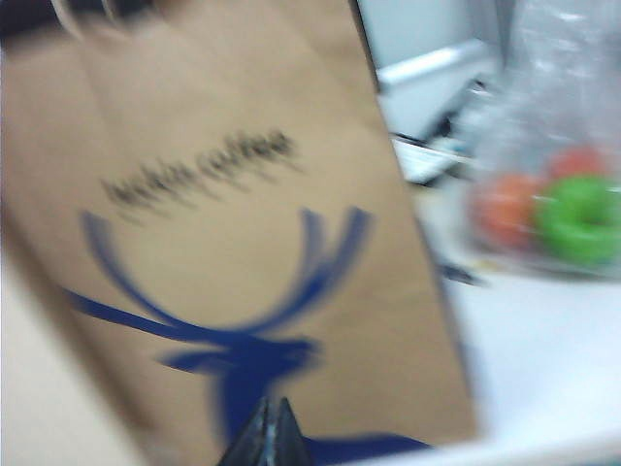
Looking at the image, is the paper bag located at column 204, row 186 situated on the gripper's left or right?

left

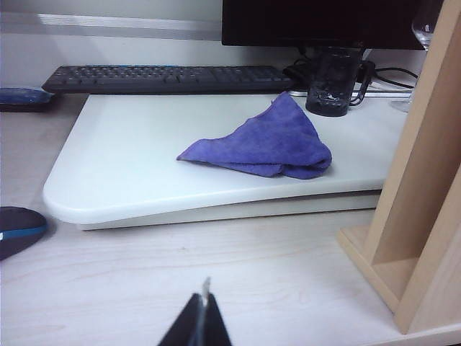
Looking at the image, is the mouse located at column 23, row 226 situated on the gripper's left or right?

left

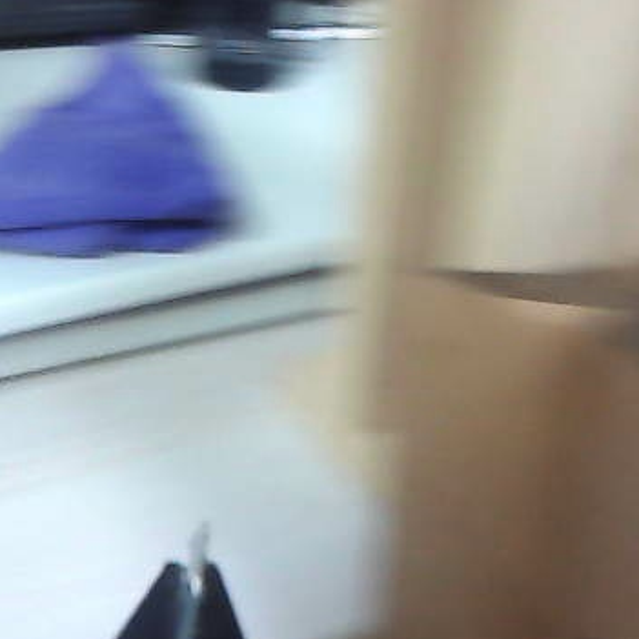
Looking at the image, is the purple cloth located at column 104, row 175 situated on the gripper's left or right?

left

